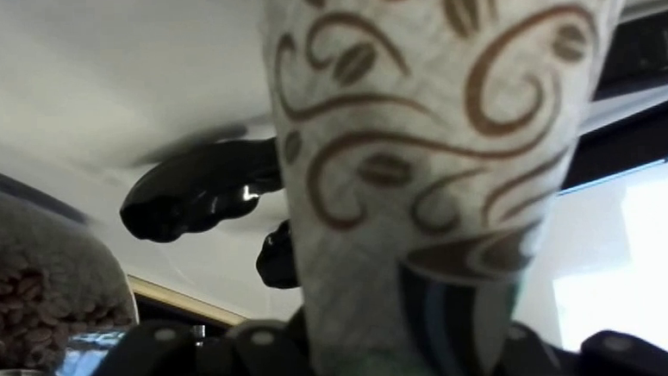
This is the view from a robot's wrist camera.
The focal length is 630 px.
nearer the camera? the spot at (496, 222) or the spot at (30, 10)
It's the spot at (496, 222).
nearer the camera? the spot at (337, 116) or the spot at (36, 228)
It's the spot at (337, 116).
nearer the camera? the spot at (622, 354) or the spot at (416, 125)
It's the spot at (416, 125).
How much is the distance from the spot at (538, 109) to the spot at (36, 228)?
approx 24.4 cm
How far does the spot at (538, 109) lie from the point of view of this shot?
It's roughly 10.2 cm from the lens.
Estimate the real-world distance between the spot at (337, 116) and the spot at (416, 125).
Just about 1.2 cm.
